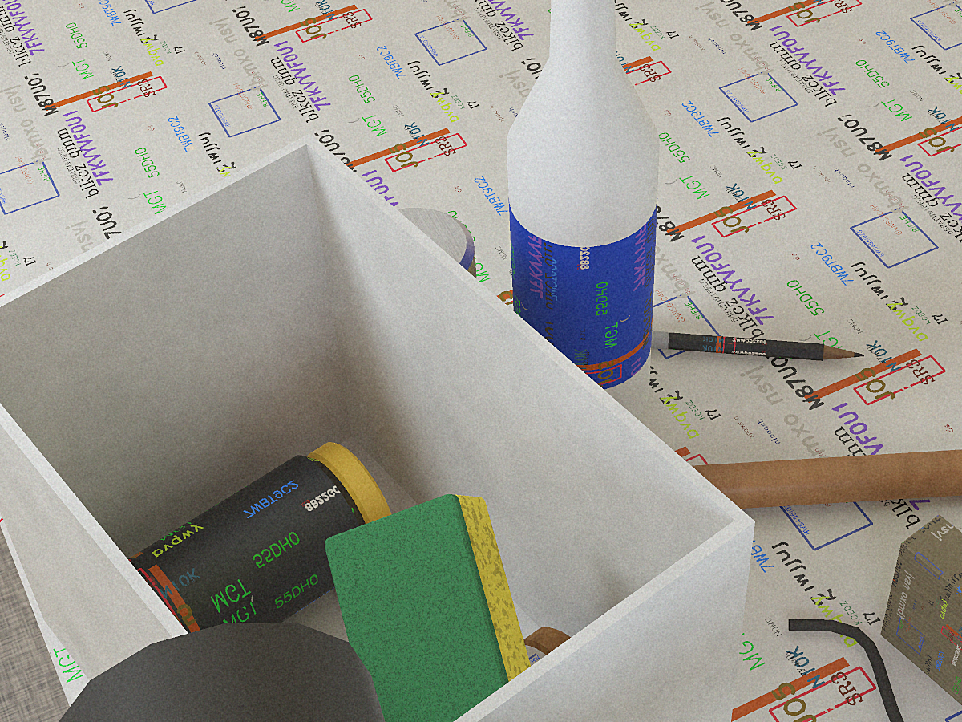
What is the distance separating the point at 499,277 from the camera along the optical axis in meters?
1.076

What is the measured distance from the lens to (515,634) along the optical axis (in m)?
0.748

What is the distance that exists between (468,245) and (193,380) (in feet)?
0.526

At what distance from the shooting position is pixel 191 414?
892 millimetres

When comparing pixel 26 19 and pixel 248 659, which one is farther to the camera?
pixel 26 19

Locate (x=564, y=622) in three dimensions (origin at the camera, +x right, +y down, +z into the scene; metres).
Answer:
(0.041, 0.129, 0.870)

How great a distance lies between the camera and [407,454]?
3.059 feet

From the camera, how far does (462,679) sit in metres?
0.730

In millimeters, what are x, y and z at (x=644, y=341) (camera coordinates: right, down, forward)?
(89, -11, 956)

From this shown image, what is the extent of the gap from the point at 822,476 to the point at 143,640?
1.290ft

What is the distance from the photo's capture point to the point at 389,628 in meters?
0.748

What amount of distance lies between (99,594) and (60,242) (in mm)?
429

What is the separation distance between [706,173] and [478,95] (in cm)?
17.0

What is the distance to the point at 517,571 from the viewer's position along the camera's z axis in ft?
2.914

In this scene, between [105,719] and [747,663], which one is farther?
[747,663]

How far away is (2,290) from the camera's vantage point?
3.567ft

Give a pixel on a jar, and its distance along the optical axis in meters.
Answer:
(263, 543), 0.865 meters

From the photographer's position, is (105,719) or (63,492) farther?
(63,492)
